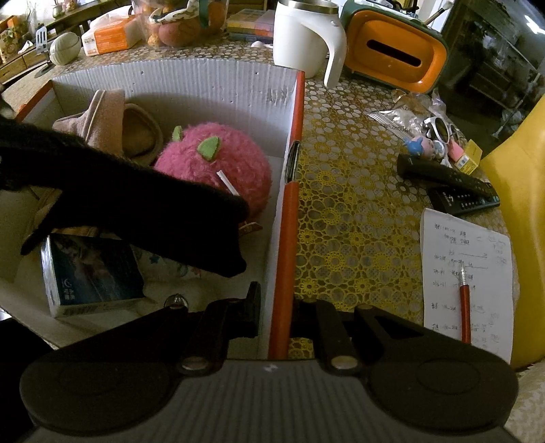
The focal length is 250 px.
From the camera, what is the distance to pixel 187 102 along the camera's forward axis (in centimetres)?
18.8

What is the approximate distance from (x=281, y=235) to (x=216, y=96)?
146 mm

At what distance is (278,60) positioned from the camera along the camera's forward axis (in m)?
0.348

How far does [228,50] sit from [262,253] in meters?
0.420

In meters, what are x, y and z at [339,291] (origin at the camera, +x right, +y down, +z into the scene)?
(0.060, 0.053, 0.213)

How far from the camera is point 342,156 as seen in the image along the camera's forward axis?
28.7 centimetres

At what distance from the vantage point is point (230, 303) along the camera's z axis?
0.093m

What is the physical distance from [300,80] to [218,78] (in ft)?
0.209

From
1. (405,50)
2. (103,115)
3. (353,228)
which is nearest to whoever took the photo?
(103,115)

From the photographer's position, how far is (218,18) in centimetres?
37.6

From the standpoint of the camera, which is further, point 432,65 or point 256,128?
point 432,65

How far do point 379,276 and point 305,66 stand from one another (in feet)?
1.063

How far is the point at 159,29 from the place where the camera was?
1.154 ft

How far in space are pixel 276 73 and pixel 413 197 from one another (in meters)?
0.215

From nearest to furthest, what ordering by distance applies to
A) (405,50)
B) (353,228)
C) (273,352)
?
1. (273,352)
2. (353,228)
3. (405,50)

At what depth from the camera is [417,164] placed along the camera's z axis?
26.4 cm

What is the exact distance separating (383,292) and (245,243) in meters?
0.134

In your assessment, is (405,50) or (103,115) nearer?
(103,115)

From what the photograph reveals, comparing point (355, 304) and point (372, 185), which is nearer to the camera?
point (355, 304)

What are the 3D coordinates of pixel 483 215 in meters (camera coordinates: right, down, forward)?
(0.311, -0.021, 0.278)

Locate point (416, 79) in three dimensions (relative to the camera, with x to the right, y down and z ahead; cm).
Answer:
(26.0, -26.9, 34.4)

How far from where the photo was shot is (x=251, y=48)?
40.4 cm

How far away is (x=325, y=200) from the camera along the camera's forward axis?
254 millimetres
